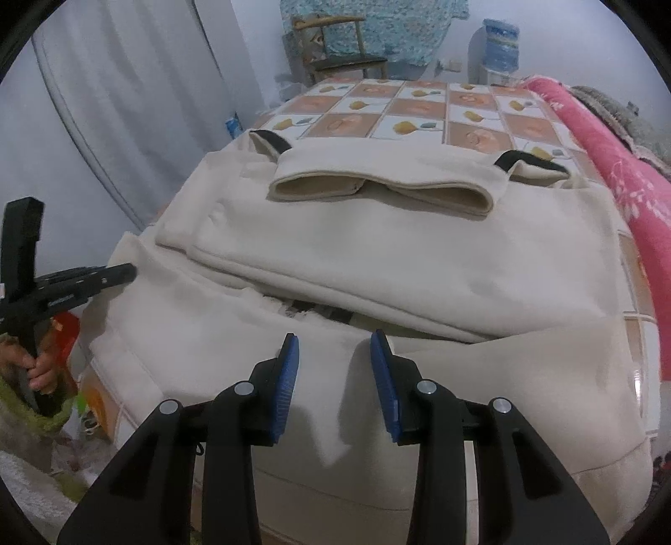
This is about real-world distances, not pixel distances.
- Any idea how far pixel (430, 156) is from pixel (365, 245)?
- Roughly 10.4 cm
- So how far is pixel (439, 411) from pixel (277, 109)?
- Roughly 54.2 cm
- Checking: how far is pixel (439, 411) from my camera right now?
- Roughly 6.4 cm
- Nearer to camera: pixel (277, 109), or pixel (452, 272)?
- Pixel (452, 272)
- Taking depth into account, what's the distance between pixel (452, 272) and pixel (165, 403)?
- Roughly 14.9 cm
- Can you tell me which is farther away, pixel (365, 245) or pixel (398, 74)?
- Pixel (398, 74)
